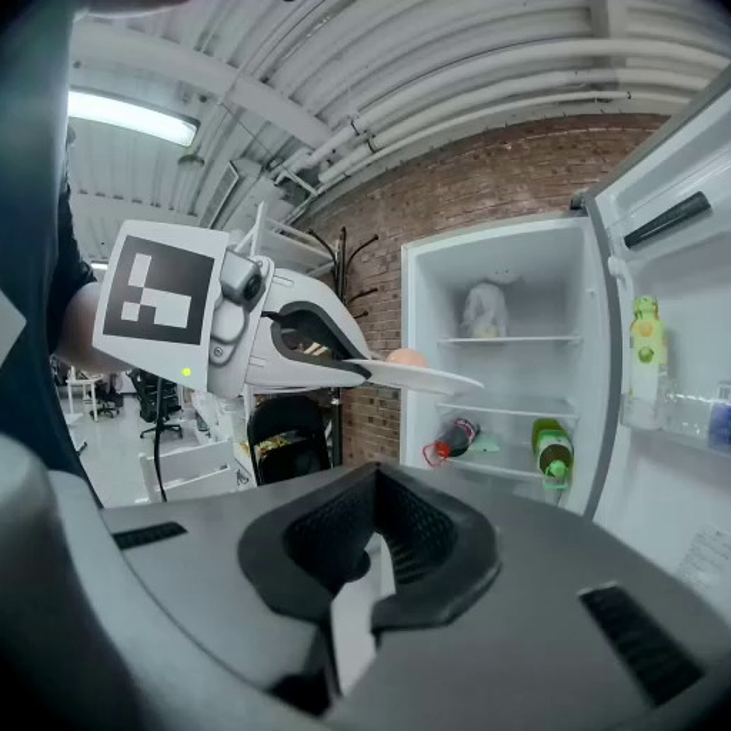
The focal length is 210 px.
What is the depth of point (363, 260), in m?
1.416
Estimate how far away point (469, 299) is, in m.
0.709
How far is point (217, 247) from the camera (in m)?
0.102
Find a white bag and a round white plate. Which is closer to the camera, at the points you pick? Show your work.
White bag: pixel (486, 306), depth ≈ 66.4 cm
Round white plate: pixel (387, 374), depth ≈ 19.7 cm
Depths: 19.7 < 66.4
Closer: round white plate
